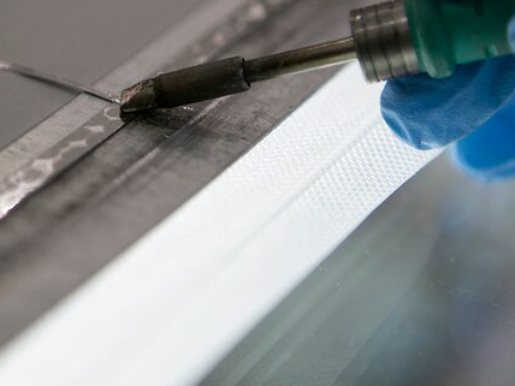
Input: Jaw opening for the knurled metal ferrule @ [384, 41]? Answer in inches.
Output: 0.6 in.
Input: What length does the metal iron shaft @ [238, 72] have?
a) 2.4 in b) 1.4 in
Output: a
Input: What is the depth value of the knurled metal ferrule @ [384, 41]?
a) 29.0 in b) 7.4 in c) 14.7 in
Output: c
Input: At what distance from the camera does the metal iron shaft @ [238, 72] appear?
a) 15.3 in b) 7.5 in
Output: a
